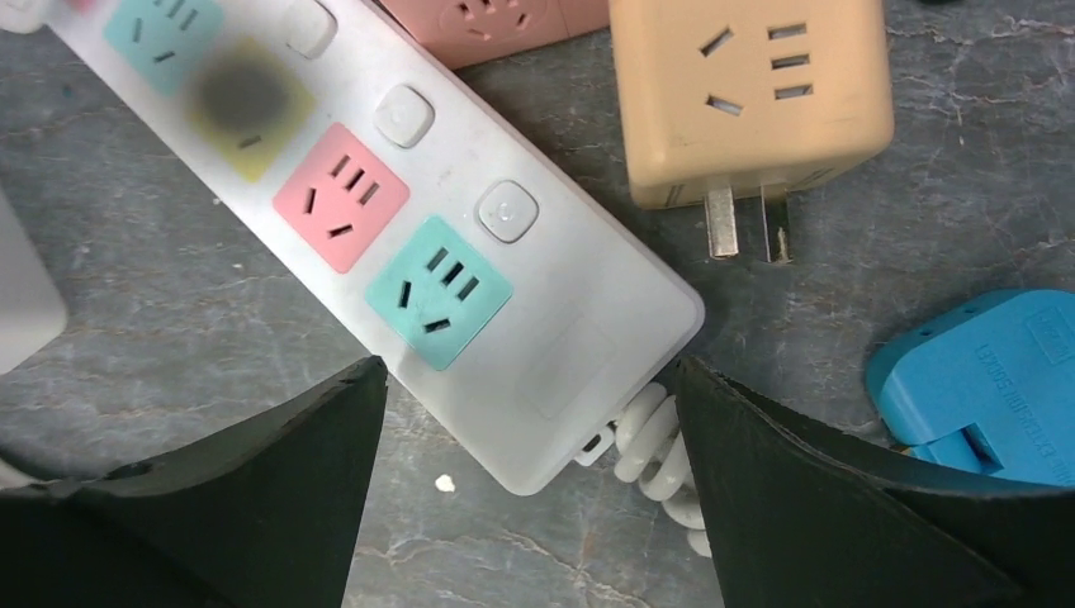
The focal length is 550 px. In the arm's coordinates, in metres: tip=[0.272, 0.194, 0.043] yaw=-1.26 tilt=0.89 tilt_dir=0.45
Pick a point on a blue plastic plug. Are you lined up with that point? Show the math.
Blue plastic plug: at (989, 380)
Spot straight below the gripper: (532, 367)
Offset right in the image ~ 0.121 m
Offset up in the image ~ -0.004 m
Image right, in the arm's axes = (cos(yaw), sin(yaw)) = (cos(-1.26), sin(-1.26)) = (0.306, -0.952)
Image up, in the arm's axes = (-sin(yaw), cos(yaw)) = (0.952, 0.306)
Move = offset right * image right + offset up * image up = 0.121 * (0.306, -0.952) + (-0.004) * (0.952, 0.306) = (0.033, -0.116) m
New position = tip + move = (0.272, 0.194) + (0.033, -0.116) = (0.305, 0.078) m
Length of the move = sqrt(0.033**2 + (-0.116)**2) = 0.121 m
Lined up (within 0.02 m)? 0.121 >= 0.02, so no
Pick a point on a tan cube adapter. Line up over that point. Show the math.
Tan cube adapter: at (748, 101)
Spot straight below the gripper: (532, 367)
Offset right in the image ~ 0.053 m
Offset up in the image ~ 0.060 m
Image right, in the arm's axes = (cos(yaw), sin(yaw)) = (cos(-1.26), sin(-1.26)) = (0.306, -0.952)
Image up, in the arm's axes = (-sin(yaw), cos(yaw)) = (0.952, 0.306)
Move = offset right * image right + offset up * image up = 0.053 * (0.306, -0.952) + 0.060 * (0.952, 0.306) = (0.073, -0.032) m
New position = tip + move = (0.272, 0.194) + (0.073, -0.032) = (0.345, 0.162) m
Length of the move = sqrt(0.073**2 + (-0.032)**2) = 0.080 m
Lined up before moving (within 0.02 m)? 0.080 >= 0.02, so no
